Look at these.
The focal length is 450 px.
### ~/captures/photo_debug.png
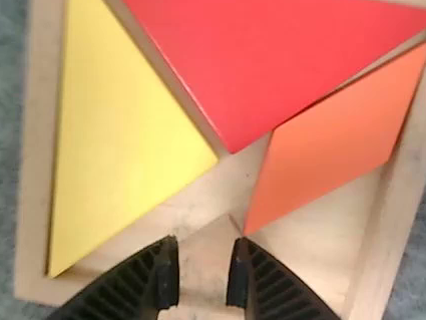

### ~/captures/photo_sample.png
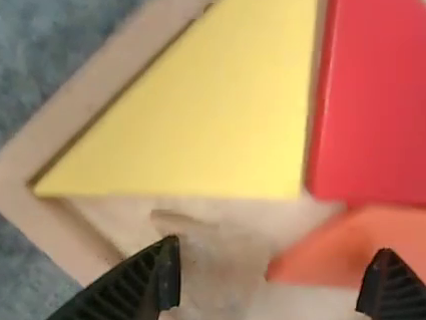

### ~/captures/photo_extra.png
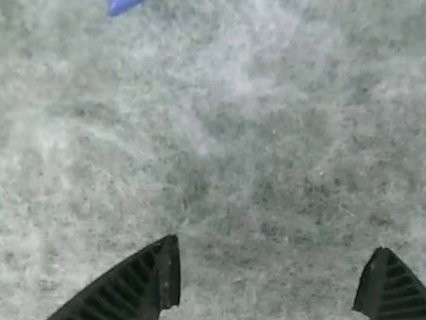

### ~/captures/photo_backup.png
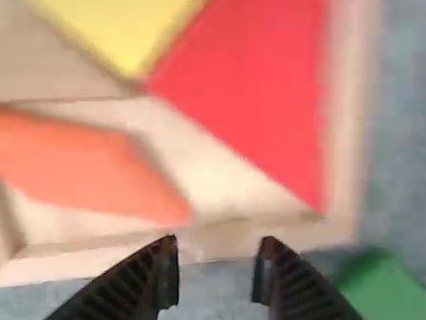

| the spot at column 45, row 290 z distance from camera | 0.161 meters. |
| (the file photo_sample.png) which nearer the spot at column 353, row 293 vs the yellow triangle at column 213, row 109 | The yellow triangle at column 213, row 109. |
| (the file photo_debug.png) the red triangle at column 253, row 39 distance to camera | 0.128 meters. |
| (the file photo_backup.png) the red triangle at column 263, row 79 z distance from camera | 0.124 meters. |
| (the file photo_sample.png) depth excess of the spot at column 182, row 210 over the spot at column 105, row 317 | 0.032 meters. |
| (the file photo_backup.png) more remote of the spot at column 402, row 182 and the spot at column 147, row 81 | The spot at column 402, row 182. |
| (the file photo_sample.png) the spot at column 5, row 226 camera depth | 0.124 meters. |
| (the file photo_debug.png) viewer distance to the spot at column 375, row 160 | 0.134 meters. |
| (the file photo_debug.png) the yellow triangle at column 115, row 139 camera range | 0.136 meters. |
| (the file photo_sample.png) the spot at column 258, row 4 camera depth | 0.106 meters. |
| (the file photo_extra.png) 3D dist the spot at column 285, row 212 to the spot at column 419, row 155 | 0.040 meters. |
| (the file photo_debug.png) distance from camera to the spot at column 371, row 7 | 0.125 meters. |
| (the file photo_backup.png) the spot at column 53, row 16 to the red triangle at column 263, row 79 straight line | 0.056 meters. |
